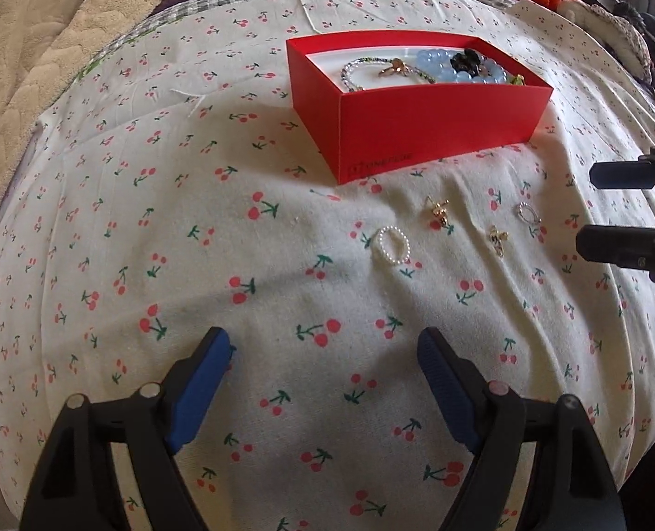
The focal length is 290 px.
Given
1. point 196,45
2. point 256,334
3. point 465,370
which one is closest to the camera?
point 465,370

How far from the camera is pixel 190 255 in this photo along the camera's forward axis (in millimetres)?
130

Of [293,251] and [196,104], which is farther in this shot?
[196,104]

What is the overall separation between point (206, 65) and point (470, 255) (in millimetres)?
274

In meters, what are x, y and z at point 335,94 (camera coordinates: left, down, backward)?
(-0.004, -0.075, -0.109)

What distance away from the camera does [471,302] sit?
127 millimetres

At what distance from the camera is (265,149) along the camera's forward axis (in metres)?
0.159

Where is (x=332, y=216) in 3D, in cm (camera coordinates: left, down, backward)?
(-0.3, -2.4, -13.6)

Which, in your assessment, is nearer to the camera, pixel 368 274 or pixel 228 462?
pixel 228 462

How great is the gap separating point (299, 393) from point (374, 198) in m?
0.105

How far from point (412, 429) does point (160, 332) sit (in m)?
0.119

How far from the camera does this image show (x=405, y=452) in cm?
9.7

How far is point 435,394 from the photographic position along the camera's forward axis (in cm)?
9.0

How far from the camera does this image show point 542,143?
171 millimetres

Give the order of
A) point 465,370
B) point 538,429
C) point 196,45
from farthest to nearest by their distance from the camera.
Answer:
point 196,45
point 465,370
point 538,429

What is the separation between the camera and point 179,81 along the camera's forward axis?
195mm

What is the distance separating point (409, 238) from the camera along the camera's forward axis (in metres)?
0.144

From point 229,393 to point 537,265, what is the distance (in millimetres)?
176

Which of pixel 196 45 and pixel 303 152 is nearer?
pixel 303 152

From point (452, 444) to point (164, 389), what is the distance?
0.373ft

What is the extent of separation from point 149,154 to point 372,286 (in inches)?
6.98

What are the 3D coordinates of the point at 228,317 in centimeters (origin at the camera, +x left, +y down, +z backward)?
(4.4, 2.3, -11.9)

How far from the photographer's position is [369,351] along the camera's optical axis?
117 millimetres
